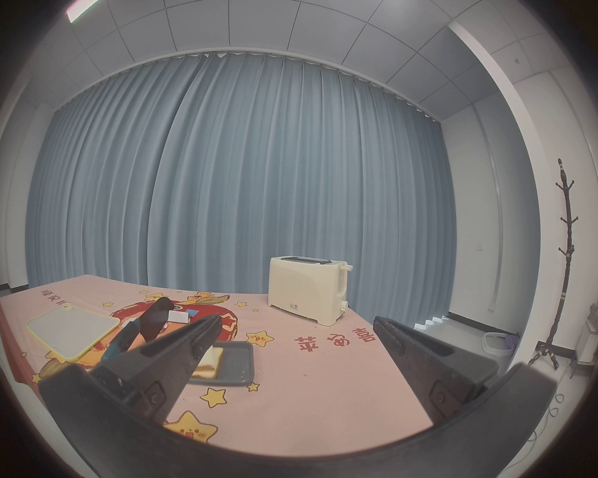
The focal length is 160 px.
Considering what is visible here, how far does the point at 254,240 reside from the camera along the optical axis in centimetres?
104.4

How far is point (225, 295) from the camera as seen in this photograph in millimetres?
544

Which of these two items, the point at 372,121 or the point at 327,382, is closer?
the point at 327,382

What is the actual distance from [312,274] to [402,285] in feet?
4.462

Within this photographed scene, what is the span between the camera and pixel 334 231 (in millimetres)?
1161

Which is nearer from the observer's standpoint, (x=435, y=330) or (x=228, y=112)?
(x=228, y=112)

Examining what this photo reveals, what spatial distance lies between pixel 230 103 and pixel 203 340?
153.4 cm

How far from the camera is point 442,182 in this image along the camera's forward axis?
4.698ft

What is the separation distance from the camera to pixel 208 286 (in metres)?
0.985

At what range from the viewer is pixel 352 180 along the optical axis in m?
1.191

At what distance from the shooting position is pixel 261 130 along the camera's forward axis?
104.9 centimetres

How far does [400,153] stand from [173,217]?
77.59 inches

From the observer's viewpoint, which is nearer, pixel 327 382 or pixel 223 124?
pixel 327 382

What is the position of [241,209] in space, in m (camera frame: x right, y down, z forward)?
(-0.379, -0.199, 1.027)

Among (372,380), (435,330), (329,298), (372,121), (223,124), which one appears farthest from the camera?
(435,330)

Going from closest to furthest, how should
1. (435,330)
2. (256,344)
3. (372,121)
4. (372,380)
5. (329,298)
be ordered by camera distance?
(372,380)
(256,344)
(329,298)
(372,121)
(435,330)

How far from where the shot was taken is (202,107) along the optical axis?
0.920 meters

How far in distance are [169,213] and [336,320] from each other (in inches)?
47.38

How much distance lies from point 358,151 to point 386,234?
0.733m

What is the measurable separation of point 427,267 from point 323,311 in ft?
5.337

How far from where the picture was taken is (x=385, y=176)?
1.253m

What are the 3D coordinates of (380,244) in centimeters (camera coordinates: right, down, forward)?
(67.3, 3.7, 125.6)

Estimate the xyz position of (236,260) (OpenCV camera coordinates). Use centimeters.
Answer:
(-41.2, 13.8, 102.1)
